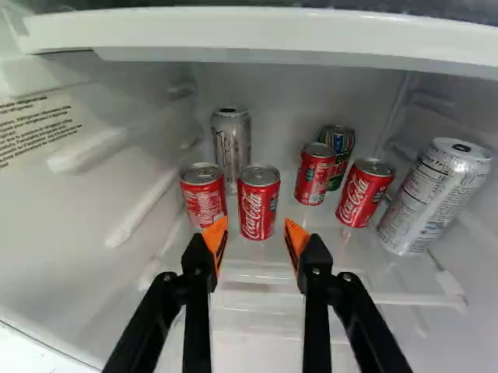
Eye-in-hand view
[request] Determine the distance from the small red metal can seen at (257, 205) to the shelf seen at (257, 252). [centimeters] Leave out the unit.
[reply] 7.7
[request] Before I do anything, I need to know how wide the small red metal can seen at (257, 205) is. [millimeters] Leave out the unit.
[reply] 51
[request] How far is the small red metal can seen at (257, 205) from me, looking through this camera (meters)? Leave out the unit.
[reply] 0.236
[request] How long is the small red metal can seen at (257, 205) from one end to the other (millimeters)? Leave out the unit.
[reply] 109
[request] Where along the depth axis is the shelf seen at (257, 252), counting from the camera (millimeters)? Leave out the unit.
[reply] 268
